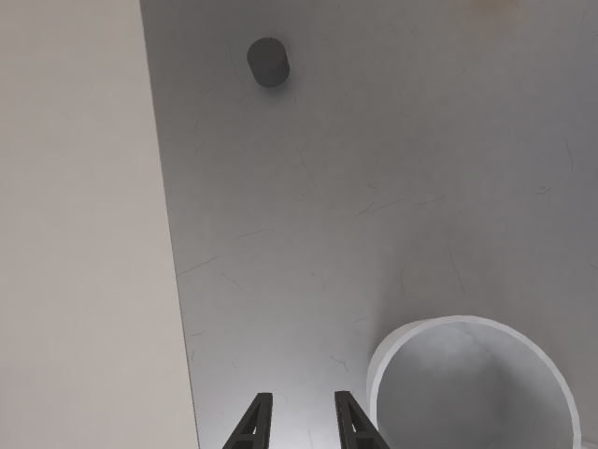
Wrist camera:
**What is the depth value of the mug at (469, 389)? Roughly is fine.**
I'd estimate 255 millimetres.

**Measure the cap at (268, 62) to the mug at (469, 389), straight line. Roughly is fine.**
The distance is about 280 millimetres.

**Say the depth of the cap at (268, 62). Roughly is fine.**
Approximately 319 millimetres.

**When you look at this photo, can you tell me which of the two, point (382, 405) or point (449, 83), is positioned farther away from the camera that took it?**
Looks like point (449, 83).

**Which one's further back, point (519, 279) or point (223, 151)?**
Probably point (223, 151).

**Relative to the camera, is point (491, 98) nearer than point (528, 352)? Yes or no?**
No.

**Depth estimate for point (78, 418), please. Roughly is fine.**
Depth: 1036 millimetres.

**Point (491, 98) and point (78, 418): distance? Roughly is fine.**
Roughly 1194 millimetres.

